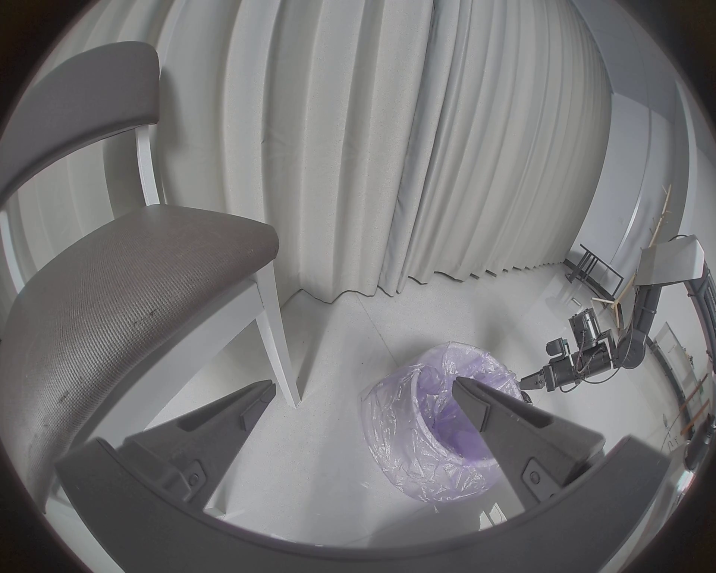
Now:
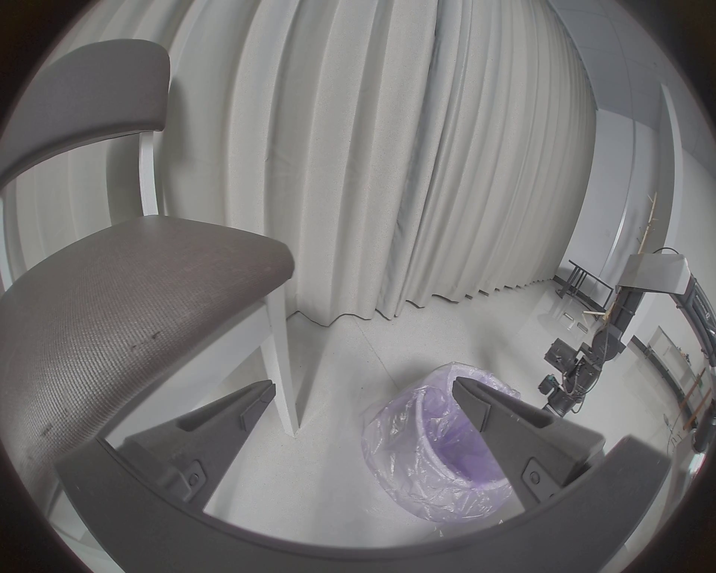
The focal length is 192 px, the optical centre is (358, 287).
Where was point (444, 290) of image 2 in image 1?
[447, 267]
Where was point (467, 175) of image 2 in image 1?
[472, 150]
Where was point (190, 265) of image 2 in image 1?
[182, 251]
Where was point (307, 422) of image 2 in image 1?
[308, 394]
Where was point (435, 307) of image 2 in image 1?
[437, 284]
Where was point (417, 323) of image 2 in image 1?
[420, 301]
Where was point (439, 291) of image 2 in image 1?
[442, 268]
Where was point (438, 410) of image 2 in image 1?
[434, 388]
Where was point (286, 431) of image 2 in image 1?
[288, 403]
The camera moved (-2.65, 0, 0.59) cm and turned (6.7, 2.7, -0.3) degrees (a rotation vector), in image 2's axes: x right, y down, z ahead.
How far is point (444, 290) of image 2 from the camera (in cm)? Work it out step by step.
Same point in image 1: (447, 267)
Lens distortion: small
With the camera's turn undone = (447, 267) rotated by (-6.7, -2.7, 0.3) degrees = (436, 290)
Parallax in x = 436 − 444 = -8 px, too small to triangulate
Depth ≈ 99.2 cm
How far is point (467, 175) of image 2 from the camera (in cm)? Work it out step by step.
Same point in image 1: (472, 150)
Lens distortion: too large to triangulate
Depth ≈ 62.4 cm
